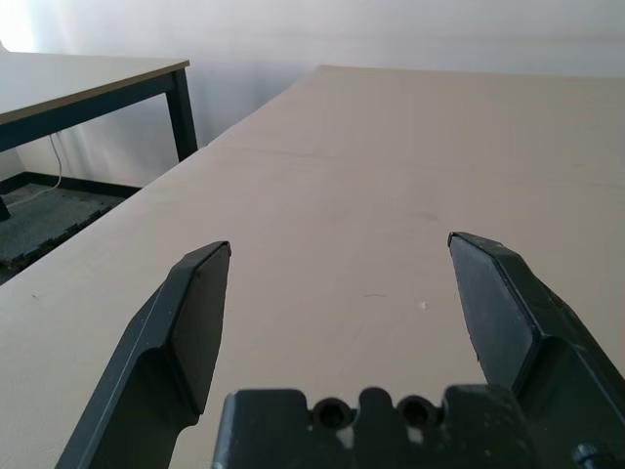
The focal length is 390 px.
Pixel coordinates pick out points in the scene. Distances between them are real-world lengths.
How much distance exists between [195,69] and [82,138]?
91.7 centimetres

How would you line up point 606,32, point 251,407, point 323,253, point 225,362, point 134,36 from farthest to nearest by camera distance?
point 134,36 → point 606,32 → point 323,253 → point 225,362 → point 251,407

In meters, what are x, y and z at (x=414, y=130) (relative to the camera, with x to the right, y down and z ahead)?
(0.149, -0.154, 0.565)

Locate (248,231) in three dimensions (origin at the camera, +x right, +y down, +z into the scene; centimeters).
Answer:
(-5.7, -0.4, 33.9)

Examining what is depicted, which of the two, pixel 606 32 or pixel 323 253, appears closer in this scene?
pixel 323 253

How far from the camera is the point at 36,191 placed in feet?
7.18

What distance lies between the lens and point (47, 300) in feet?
0.88

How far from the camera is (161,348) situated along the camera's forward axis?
77mm

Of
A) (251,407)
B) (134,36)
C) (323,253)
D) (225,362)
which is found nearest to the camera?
(251,407)

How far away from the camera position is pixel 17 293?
0.896 feet

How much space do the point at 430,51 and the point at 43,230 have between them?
6.071 feet

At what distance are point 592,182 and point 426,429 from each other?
0.45m

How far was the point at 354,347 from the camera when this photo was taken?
22.6 centimetres

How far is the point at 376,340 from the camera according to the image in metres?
0.23

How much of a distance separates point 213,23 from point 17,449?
1.47 meters

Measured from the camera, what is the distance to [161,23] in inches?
55.80

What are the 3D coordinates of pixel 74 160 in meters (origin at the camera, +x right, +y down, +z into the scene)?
(-1.322, -0.413, 2.122)

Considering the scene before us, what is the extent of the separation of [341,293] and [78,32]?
5.977 feet

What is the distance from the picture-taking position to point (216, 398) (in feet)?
0.65

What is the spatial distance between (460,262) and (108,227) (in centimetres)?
33.2

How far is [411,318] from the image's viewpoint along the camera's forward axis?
24.5 centimetres

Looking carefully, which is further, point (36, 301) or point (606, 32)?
point (606, 32)

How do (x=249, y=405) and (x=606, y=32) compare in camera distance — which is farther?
(x=606, y=32)
